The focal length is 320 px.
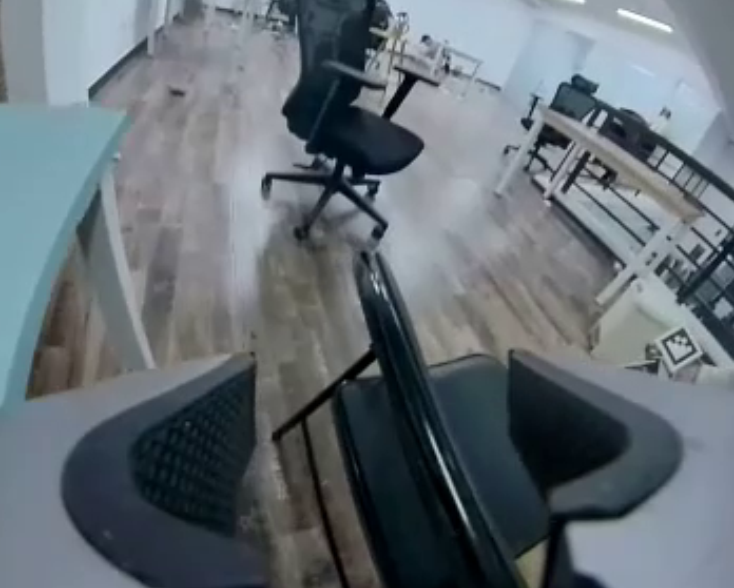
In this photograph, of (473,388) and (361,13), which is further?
(361,13)

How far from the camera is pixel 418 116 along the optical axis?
306.0 centimetres

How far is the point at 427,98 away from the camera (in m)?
3.782

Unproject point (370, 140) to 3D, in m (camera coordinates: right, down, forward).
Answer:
(0.008, -0.612, 1.169)

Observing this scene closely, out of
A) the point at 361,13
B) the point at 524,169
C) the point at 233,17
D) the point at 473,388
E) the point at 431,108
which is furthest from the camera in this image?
the point at 233,17

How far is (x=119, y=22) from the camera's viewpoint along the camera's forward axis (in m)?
1.488

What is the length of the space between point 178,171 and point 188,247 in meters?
0.526

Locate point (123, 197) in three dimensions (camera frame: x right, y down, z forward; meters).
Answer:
(-1.055, -0.351, 1.147)

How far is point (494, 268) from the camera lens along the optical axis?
166.3 centimetres

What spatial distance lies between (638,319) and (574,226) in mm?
1496

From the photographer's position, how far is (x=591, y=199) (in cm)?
235.4

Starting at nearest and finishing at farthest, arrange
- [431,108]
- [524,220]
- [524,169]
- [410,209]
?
[410,209] → [524,220] → [524,169] → [431,108]

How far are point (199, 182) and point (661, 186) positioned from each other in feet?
8.398

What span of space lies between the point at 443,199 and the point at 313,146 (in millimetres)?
1145

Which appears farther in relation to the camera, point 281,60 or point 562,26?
point 562,26

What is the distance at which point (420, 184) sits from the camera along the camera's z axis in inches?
80.04

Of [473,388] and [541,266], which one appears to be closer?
[473,388]

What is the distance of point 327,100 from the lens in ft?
3.117

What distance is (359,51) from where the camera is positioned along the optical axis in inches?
47.20

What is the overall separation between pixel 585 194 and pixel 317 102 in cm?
270.4

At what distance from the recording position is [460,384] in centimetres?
64.1

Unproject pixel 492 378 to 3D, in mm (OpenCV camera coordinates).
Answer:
(260, 187, 666)

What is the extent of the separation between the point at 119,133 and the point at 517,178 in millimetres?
3123
